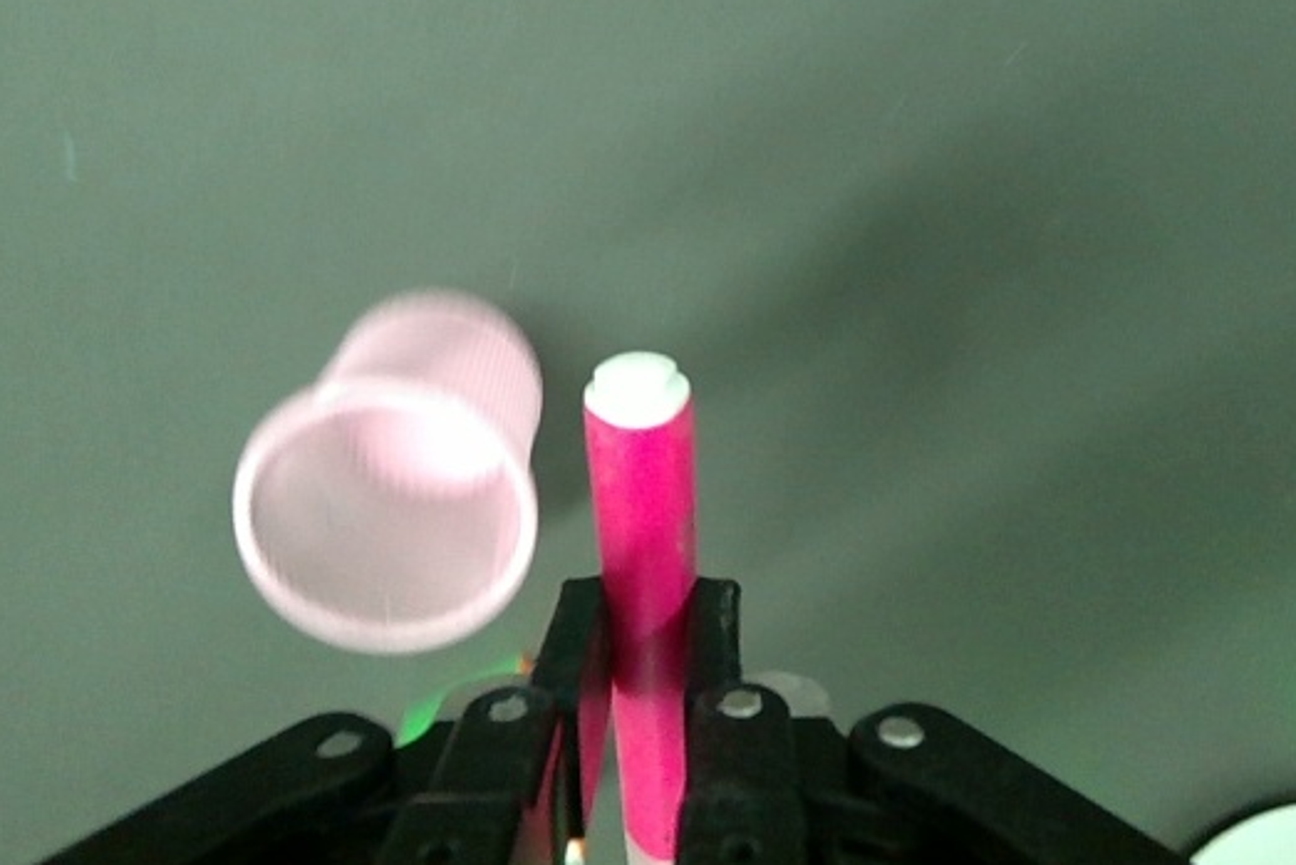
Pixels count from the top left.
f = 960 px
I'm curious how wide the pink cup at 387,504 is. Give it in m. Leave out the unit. 0.084
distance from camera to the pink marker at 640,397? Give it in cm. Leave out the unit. 13.5
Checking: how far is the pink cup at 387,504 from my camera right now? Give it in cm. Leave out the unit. 37.1
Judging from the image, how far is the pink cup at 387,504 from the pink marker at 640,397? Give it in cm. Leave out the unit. 27.0
